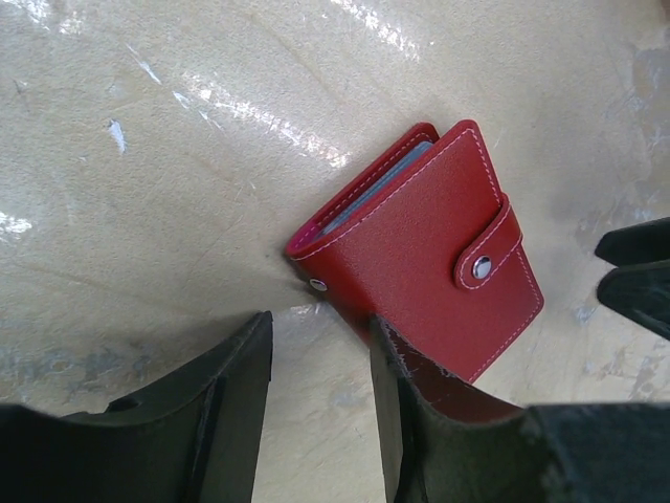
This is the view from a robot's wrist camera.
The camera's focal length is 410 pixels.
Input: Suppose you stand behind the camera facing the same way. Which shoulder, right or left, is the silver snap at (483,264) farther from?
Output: left
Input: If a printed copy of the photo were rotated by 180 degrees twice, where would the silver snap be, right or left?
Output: right
